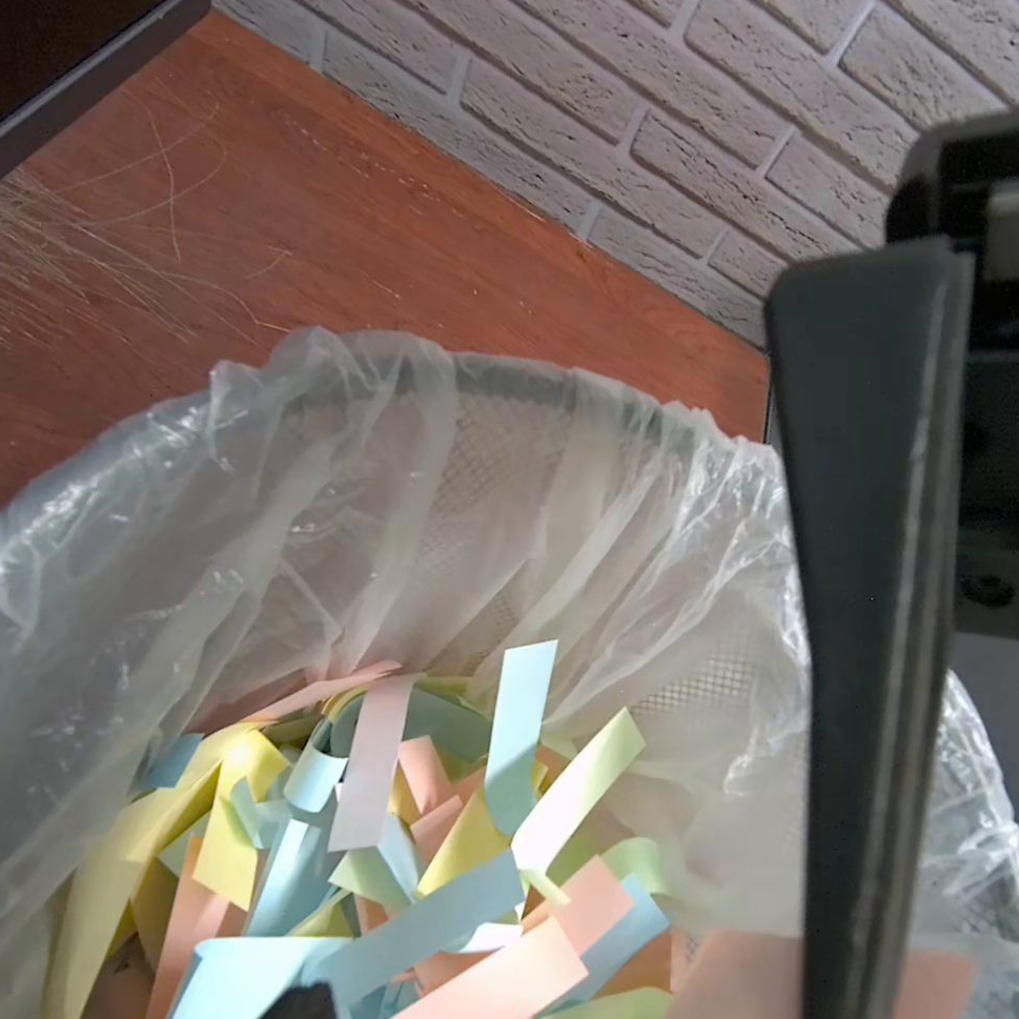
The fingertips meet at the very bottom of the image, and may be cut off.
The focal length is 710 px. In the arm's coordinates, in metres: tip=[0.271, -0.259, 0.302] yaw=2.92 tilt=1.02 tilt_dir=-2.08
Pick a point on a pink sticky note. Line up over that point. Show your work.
Pink sticky note: at (468, 1015)
Where the gripper would land: (415, 993)
Offset right in the image ≈ 0.013 m
Offset up in the image ≈ -0.004 m
Image right, in the arm's axes = (cos(yaw), sin(yaw)) = (cos(2.92), sin(2.92)) = (-0.976, 0.220)
Image up, in the arm's axes = (-sin(yaw), cos(yaw)) = (-0.220, -0.976)
Move = offset right × image right + offset up × image up = 0.013 × (-0.976, 0.220) + (-0.004) × (-0.220, -0.976) = (-0.012, 0.007) m
New position = tip + move = (0.271, -0.259) + (-0.012, 0.007) = (0.259, -0.252) m
Distance to move = √((-0.012)² + 0.007²) = 0.014 m
Already lined up (within 0.02 m)? 0.014 < 0.02, so yes
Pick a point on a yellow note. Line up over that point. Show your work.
Yellow note: at (468, 839)
Where the gripper would land: (415, 993)
Offset right in the image ≈ 0.016 m
Offset up in the image ≈ 0.043 m
Image right, in the arm's axes = (cos(yaw), sin(yaw)) = (cos(2.92), sin(2.92)) = (-0.976, 0.220)
Image up, in the arm's axes = (-sin(yaw), cos(yaw)) = (-0.220, -0.976)
Move = offset right × image right + offset up × image up = 0.016 × (-0.976, 0.220) + 0.043 × (-0.220, -0.976) = (-0.025, -0.038) m
New position = tip + move = (0.271, -0.259) + (-0.025, -0.038) = (0.246, -0.297) m
Distance to move = √((-0.025)² + (-0.038)²) = 0.045 m
Already lined up (within 0.02 m)? 0.045 ≥ 0.02, so no
